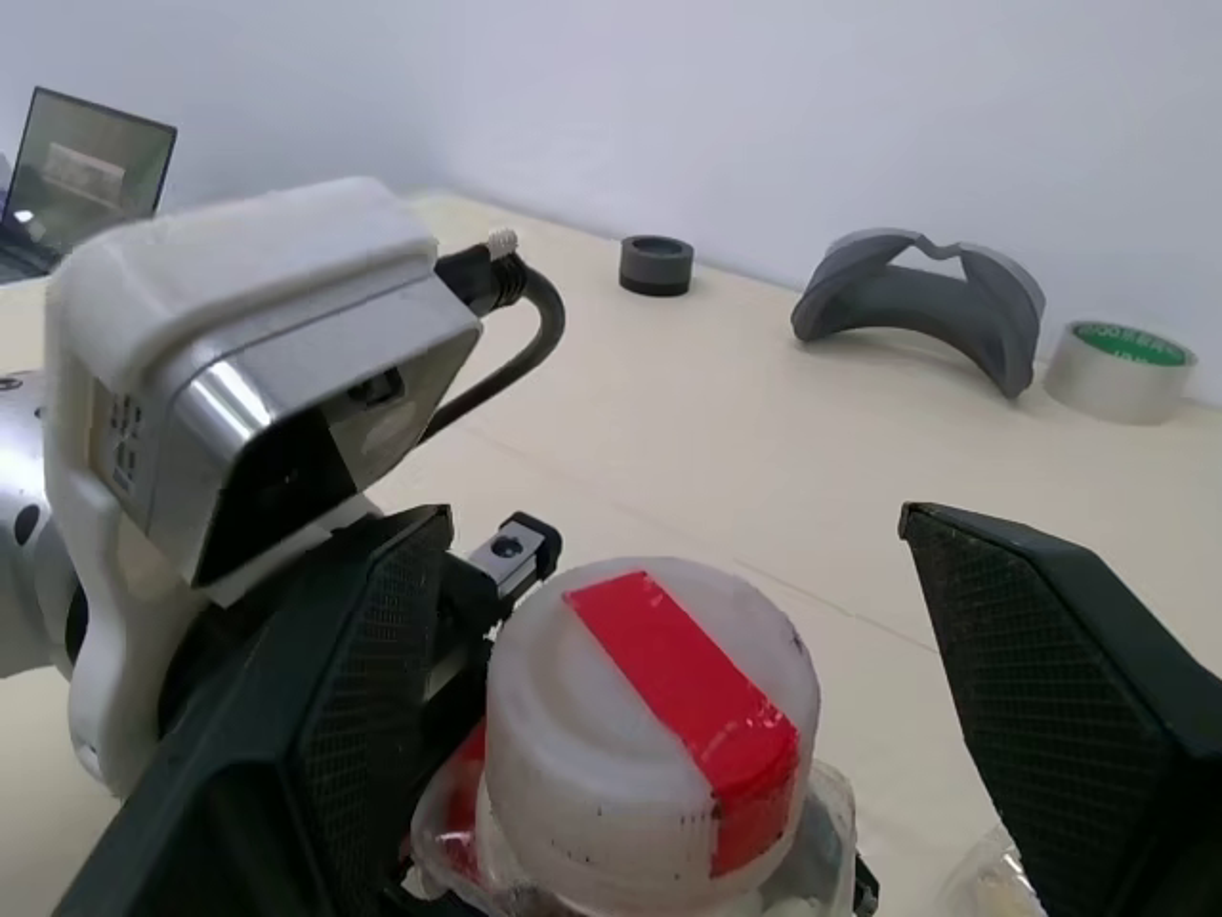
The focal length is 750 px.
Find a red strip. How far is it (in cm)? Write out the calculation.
Position in the image: (739, 740)
Endpoints: (632, 574), (774, 842)
Apparent size = sqrt((774 - 632)**2 + (842 - 574)**2) = 303 px
Physical size ~ 3.7 cm
Distance = focal length * physical size / apparent size = 750 * 3.7 / 303 = 9.2 cm
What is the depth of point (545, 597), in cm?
10.4
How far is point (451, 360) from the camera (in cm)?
10.4
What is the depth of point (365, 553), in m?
0.08
